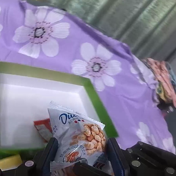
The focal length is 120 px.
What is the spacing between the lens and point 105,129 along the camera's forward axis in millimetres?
293

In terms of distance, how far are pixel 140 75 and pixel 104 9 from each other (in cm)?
60.3

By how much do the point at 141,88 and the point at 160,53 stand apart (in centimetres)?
87.3

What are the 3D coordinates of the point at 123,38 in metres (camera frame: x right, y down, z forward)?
(0.325, -0.466, 1.031)

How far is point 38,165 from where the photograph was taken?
2.68 inches

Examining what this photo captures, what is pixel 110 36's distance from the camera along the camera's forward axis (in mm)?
975

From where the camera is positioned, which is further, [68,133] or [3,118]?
[3,118]

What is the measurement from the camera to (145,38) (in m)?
1.03

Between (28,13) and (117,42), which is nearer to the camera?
(28,13)

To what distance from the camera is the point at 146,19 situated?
0.90 meters

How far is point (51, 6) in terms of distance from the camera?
401 mm

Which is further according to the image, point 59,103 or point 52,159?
point 59,103

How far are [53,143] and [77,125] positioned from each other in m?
0.03

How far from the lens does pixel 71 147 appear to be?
101mm

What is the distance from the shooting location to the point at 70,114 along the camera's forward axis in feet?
0.41

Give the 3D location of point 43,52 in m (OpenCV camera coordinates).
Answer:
(-0.180, -0.153, 0.469)

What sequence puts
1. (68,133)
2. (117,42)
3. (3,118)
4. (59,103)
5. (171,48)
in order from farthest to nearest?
(171,48) → (117,42) → (59,103) → (3,118) → (68,133)

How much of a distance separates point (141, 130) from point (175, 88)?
0.48 m

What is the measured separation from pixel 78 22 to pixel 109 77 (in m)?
0.29

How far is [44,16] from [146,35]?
98.0cm

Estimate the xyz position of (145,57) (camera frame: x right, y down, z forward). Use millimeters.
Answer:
(614, -351, 1198)

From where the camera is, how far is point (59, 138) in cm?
11.4

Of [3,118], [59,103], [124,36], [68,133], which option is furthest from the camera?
[124,36]
